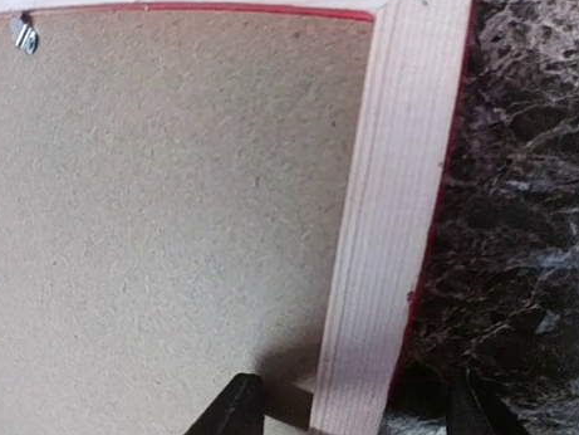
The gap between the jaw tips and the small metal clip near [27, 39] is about 5.9in.
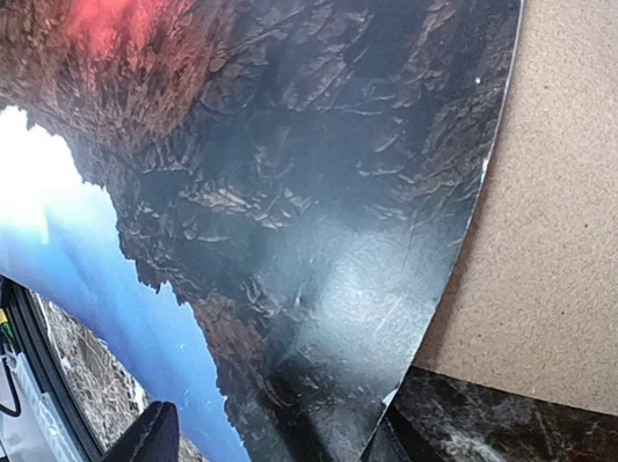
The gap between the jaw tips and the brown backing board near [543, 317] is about 2.7in.
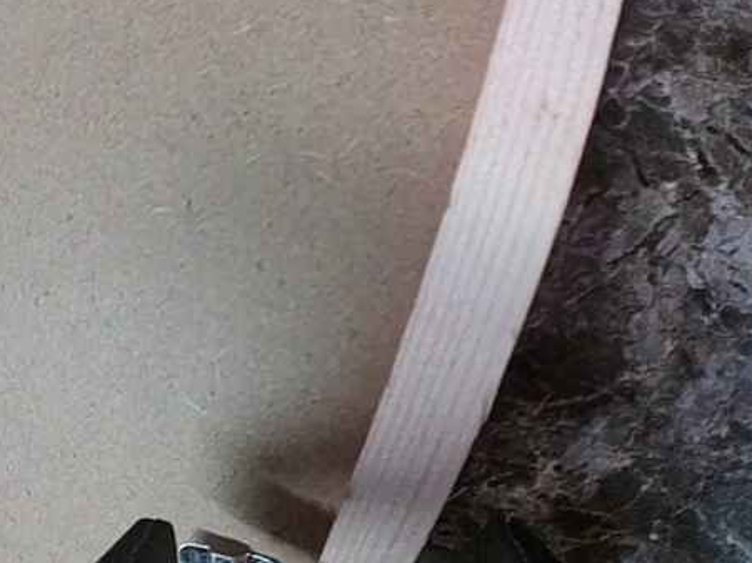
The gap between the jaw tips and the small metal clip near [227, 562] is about 1.1in.
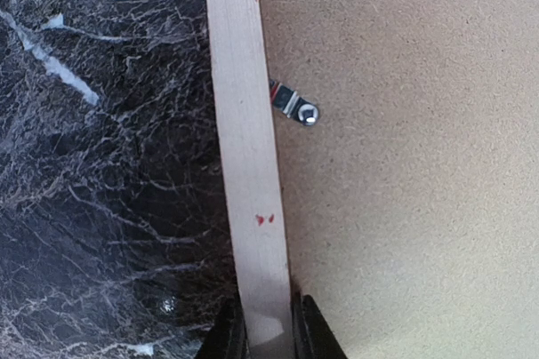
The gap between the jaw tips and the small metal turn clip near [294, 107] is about 2.7in.
